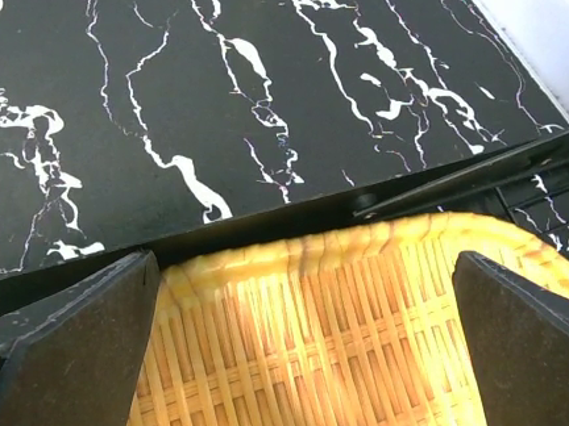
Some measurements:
Prompt: The spot at pixel (357,207) is how far from the camera?
A) 127 mm
B) 422 mm
C) 232 mm
Response: C

Prompt: please estimate depth for the spot at pixel (41,101)
A) 25 mm
B) 110 mm
C) 53 mm
D) 228 mm
Response: D

Prompt: Estimate depth: the spot at pixel (565,47).
A) 599 mm
B) 290 mm
C) 416 mm
Response: B

Prompt: If you measured straight from the spot at pixel (565,47) to the spot at pixel (357,207) with a ruler, what would you get?
A) 95 mm
B) 309 mm
C) 557 mm
D) 172 mm
Response: D

Prompt: Does the spot at pixel (440,44) appear closer to the camera than the spot at pixel (127,178) in this picture?
A) Yes
B) No
Response: B

Prompt: Judging from the image, how far is the spot at pixel (41,101) from the spot at pixel (65,208)?
A) 52 mm
B) 106 mm
C) 25 mm
Response: A

Prompt: What's the depth of the spot at pixel (65,208) in this frame?
A) 214 mm
B) 370 mm
C) 124 mm
D) 640 mm
Response: A

